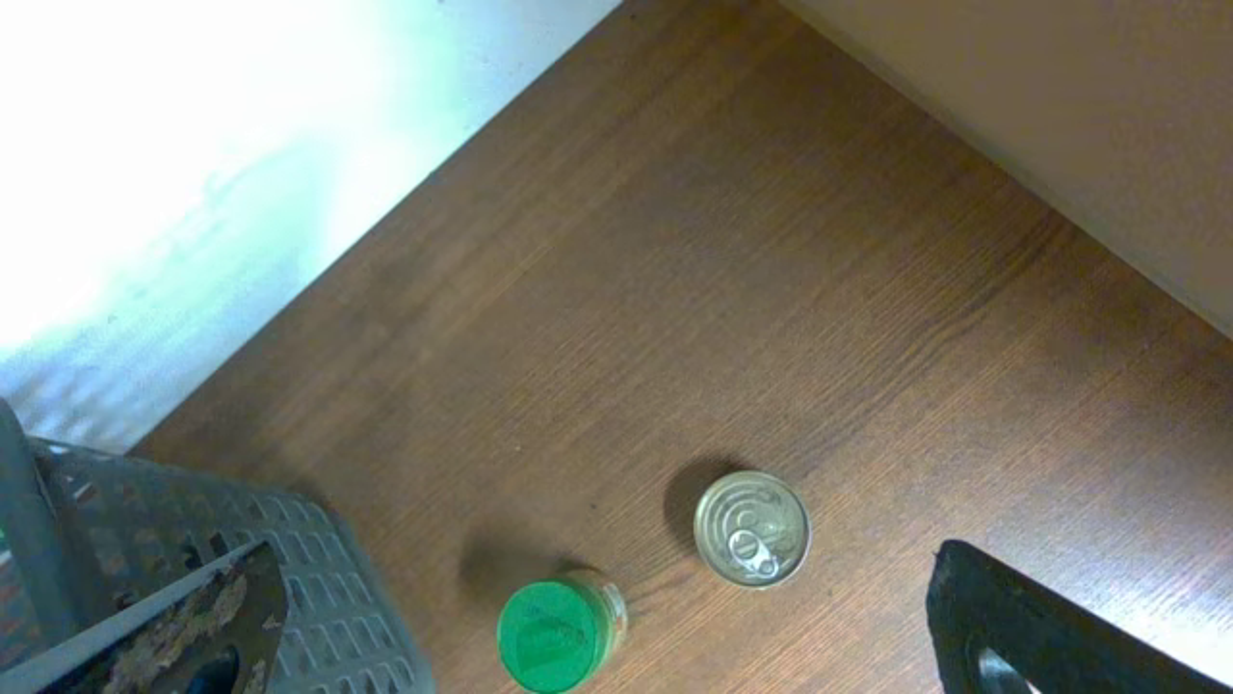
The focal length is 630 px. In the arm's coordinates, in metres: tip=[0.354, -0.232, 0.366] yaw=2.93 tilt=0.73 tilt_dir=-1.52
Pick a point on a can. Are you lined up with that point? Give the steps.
Can: pixel (750, 529)
Where the gripper would land if lowered vertically: (731, 529)
Offset right in the image ≈ 0.012 m
Offset up in the image ≈ 0.001 m
Image right, in the arm's axes = (cos(yaw), sin(yaw)) = (cos(2.93), sin(2.93)) = (-0.978, 0.210)
Image up, in the arm's axes = (-sin(yaw), cos(yaw)) = (-0.210, -0.978)
Move = offset right × image right + offset up × image up = 0.012 × (-0.978, 0.210) + 0.001 × (-0.210, -0.978) = (-0.012, 0.002) m
Goal = tip + move = (0.354, -0.232) + (-0.012, 0.002) = (0.342, -0.230) m
Distance to move = √((-0.012)² + 0.002²) = 0.012 m
Lined up (within 0.02 m)? 0.012 < 0.02, so yes
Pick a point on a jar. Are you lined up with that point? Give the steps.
Jar: pixel (555, 631)
Where the gripper would land if lowered vertically: (731, 529)
Offset right in the image ≈ -0.105 m
Offset up in the image ≈ -0.059 m
Image right, in the arm's axes = (cos(yaw), sin(yaw)) = (cos(2.93), sin(2.93)) = (-0.978, 0.210)
Image up, in the arm's axes = (-sin(yaw), cos(yaw)) = (-0.210, -0.978)
Move = offset right × image right + offset up × image up = -0.105 × (-0.978, 0.210) + (-0.059) × (-0.210, -0.978) = (0.115, 0.036) m
Goal = tip + move = (0.354, -0.232) + (0.115, 0.036) = (0.469, -0.196) m
Distance to move = √(0.115² + 0.036²) = 0.121 m
Lined up (within 0.02 m)? 0.121 ≥ 0.02, so no
